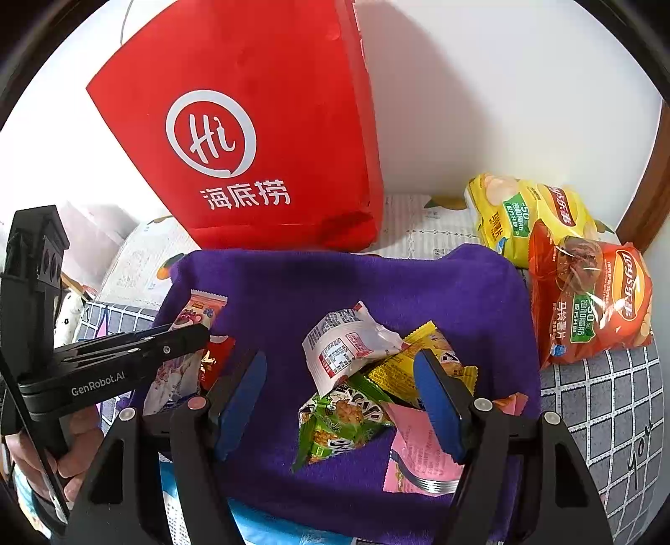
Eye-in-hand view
Pixel x=198, y=206 — depth in inches? Round it. Digits only. 9
Are the camera and the purple cloth near x=293, y=285 separated by more than 4 inches? Reply YES or NO. YES.
Depth-wise, pixel x=164, y=266 or pixel x=407, y=109: which comes first? pixel x=407, y=109
Which object has the greater depth, pixel x=288, y=157 or pixel x=238, y=407? pixel x=288, y=157
Could you tell me how far apart pixel x=238, y=407 and the purple cloth near x=293, y=285 really are in inches? Round it. Digits only. 6
If I'm looking through this camera, how far away is pixel x=120, y=291 in inches? Round it. Digits only. 12
